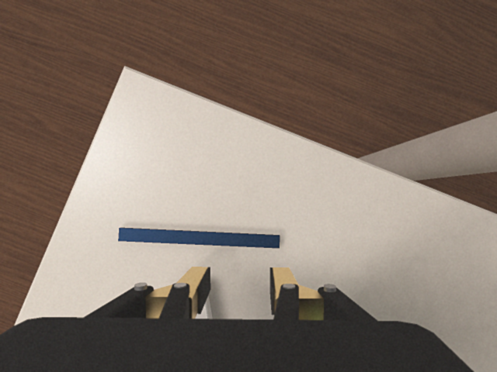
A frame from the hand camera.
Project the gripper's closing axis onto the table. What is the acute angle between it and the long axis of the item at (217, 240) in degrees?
3 degrees.
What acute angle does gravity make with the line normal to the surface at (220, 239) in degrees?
0 degrees.
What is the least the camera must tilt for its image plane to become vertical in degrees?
86 degrees.
